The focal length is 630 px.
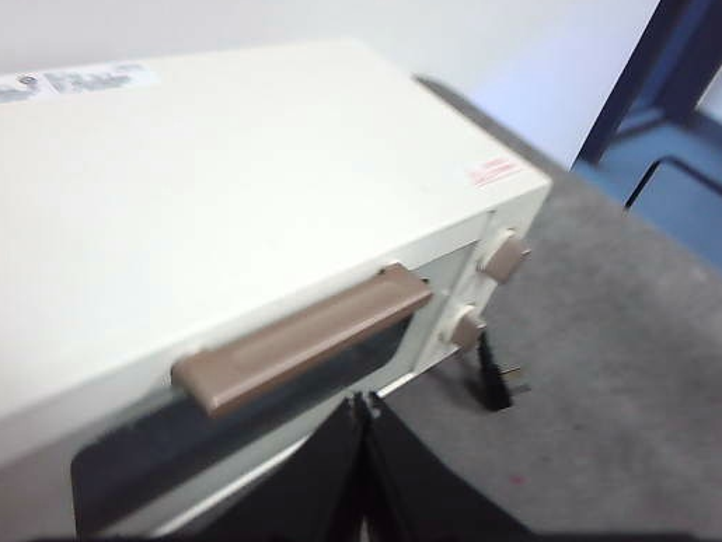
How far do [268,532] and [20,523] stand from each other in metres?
0.243

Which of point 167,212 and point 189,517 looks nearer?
point 167,212

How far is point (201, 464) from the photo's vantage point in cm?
36.0

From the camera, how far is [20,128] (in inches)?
13.25

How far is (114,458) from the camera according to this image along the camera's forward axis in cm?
28.8

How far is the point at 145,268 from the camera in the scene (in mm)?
285

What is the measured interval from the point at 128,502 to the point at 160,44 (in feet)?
1.657

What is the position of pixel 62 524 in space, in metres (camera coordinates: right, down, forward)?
(-0.137, 0.117, 0.292)

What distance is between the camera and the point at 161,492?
348mm

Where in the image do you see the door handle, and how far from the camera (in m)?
(304, 339), 0.295 m

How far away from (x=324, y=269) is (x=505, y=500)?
279 millimetres

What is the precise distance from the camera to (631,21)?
1.396m

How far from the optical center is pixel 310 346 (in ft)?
0.958

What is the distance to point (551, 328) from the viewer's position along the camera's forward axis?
65.9cm

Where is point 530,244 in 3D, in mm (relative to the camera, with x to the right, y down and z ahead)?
(205, -32, 772)

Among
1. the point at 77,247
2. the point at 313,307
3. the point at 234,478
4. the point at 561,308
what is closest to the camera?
the point at 77,247

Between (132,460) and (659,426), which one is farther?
(659,426)

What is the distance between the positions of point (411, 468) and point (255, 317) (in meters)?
0.202
